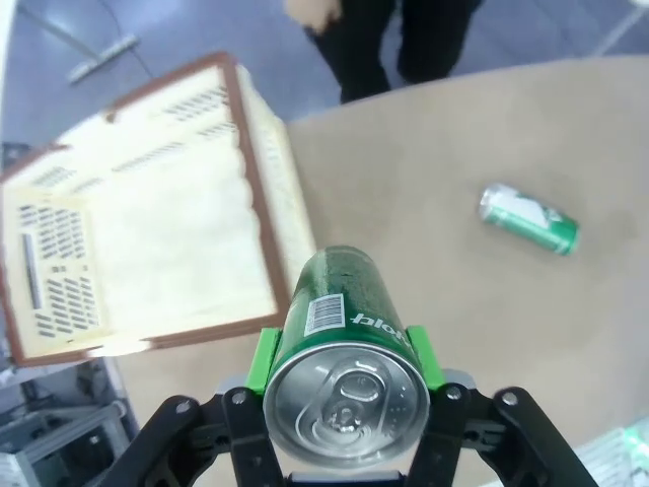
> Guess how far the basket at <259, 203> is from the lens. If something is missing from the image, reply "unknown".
28.7 cm
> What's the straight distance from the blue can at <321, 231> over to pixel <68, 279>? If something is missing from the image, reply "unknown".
unknown
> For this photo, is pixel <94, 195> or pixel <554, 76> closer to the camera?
pixel <554, 76>
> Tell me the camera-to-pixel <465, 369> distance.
45.6 cm
